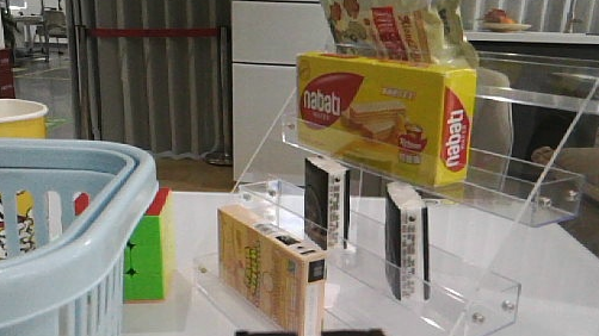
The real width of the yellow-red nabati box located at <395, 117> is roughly 9.3 centimeters.
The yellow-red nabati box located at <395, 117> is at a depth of 48.5 centimeters.
